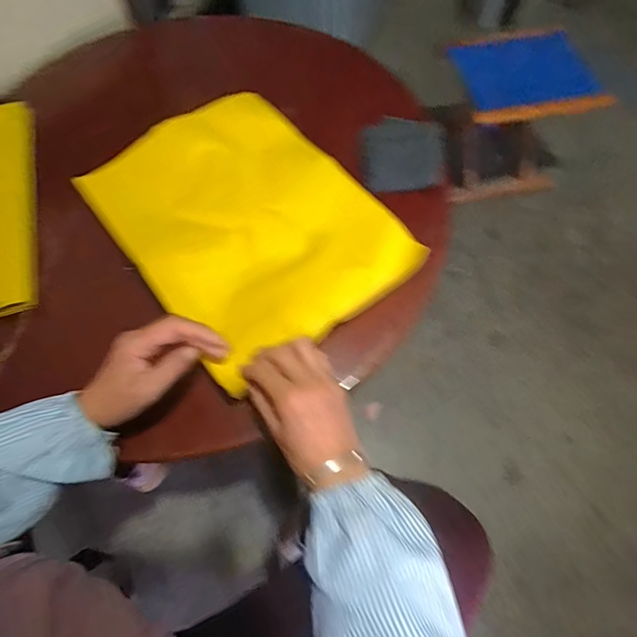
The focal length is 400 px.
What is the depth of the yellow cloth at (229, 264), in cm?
49.5
